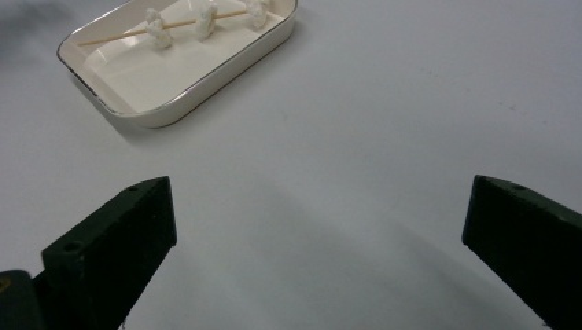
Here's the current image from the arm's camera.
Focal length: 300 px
<question>What's the depth to the tray seen at (x=179, y=103)?</question>
<answer>about 17.2 centimetres</answer>
<question>Please verify whether the lens is less than 34 centimetres from the spot at (x=305, y=87).</question>
<answer>yes</answer>
<question>How far away does the spot at (x=354, y=48) sit from the point where this was shot?</question>
<answer>about 19.9 centimetres</answer>
<question>How far away does the spot at (x=192, y=62) sit from the point where this was shot?</question>
<answer>about 21.4 centimetres</answer>
<question>Between the spot at (x=124, y=46) and the spot at (x=548, y=29), which is further from where the shot was taken?</question>
<answer>the spot at (x=124, y=46)</answer>
<question>Camera distance of the spot at (x=537, y=40)?</question>
<answer>about 17.6 centimetres</answer>
